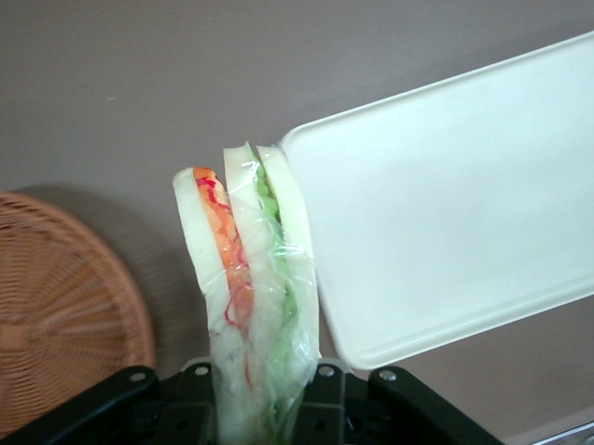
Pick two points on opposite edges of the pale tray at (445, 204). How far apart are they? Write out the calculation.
True size ≈ 26.8 cm
Edge pixels: (431, 84), (508, 322)
Size in the image = √((508 − 431)² + (322 − 84)²) = 250 px
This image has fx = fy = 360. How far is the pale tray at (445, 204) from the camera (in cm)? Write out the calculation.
Distance from the camera = focal length × true size / size in the image = 360 × 26.8 / 250 = 38.6 cm
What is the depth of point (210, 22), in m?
0.348
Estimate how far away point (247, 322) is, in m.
0.125
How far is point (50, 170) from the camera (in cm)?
35.4
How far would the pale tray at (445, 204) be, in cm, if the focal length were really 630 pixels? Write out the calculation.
Distance from the camera = focal length × true size / size in the image = 630 × 26.8 / 250 = 67.5 cm
